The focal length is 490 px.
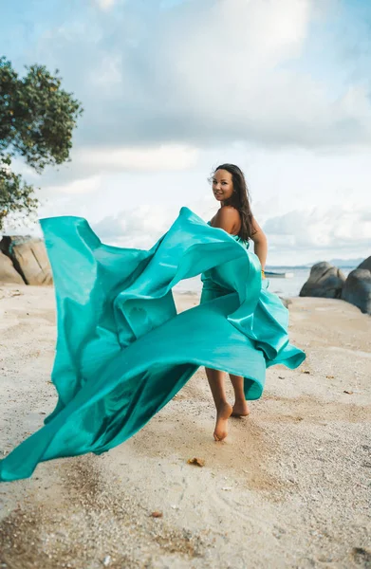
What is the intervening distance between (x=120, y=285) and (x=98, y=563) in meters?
1.55

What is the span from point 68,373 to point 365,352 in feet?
18.3

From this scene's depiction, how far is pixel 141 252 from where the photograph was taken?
10.6ft

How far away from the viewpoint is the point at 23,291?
11891 millimetres

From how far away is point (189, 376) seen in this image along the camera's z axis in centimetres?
310

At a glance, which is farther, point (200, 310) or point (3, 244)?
point (3, 244)

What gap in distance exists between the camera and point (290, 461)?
334cm

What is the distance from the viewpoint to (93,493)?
9.03 ft

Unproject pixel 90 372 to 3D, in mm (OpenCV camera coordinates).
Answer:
(-574, 531, 2943)

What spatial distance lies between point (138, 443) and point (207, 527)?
1105mm

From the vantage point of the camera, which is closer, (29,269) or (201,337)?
(201,337)

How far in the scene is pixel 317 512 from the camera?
8.86 feet

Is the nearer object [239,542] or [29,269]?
[239,542]

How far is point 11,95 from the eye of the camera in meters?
13.0

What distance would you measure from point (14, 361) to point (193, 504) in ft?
11.6

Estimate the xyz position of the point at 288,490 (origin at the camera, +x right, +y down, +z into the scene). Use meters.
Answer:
(0.62, 1.25, 2.94)

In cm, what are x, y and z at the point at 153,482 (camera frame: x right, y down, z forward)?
(-19, 118, 291)

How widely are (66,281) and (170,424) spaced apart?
1596 millimetres

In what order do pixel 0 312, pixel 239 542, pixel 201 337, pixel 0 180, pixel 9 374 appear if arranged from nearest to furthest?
pixel 239 542
pixel 201 337
pixel 9 374
pixel 0 312
pixel 0 180

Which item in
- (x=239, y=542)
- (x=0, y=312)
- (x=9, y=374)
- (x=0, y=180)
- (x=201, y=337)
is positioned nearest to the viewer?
(x=239, y=542)

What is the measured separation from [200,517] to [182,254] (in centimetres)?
150

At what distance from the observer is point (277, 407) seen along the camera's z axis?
450 centimetres

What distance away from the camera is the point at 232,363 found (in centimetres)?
285
